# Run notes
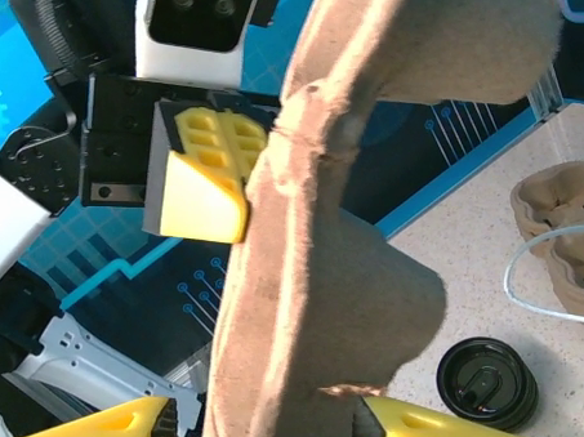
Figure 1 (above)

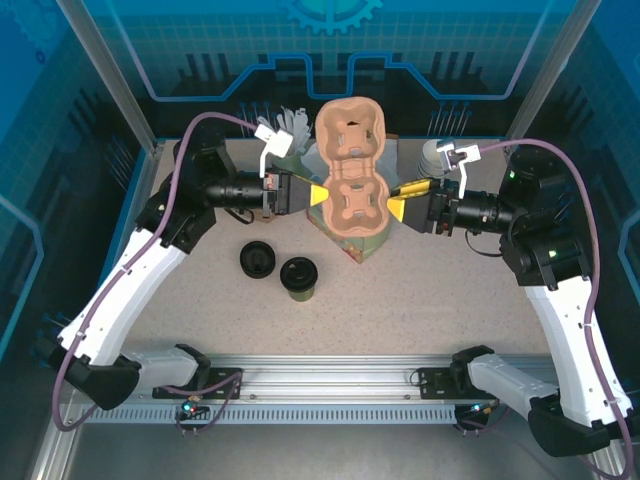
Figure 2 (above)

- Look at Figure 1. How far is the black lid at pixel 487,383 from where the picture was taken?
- 0.536 m
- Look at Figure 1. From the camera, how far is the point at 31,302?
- 0.481 m
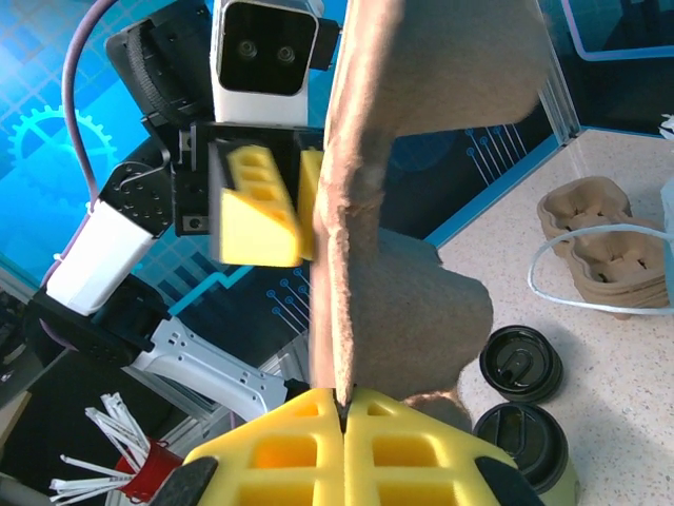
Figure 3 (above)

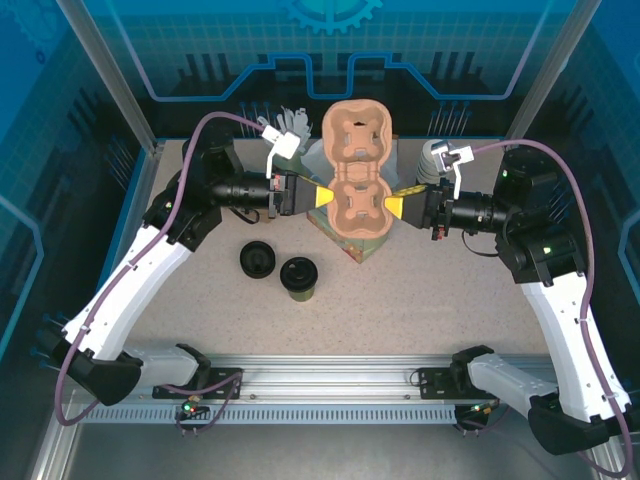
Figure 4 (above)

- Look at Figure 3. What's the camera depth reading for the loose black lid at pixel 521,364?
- 0.519 m
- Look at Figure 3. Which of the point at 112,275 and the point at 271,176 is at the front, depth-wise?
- the point at 271,176
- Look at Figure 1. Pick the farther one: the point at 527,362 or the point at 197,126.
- the point at 527,362
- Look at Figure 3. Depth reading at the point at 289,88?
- 0.210 m
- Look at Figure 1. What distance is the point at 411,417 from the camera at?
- 0.081 m
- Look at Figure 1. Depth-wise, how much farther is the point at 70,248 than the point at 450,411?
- 0.203 m
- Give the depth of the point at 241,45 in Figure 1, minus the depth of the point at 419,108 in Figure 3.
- 0.147 m
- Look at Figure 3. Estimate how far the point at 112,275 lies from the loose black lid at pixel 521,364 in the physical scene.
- 0.484 m
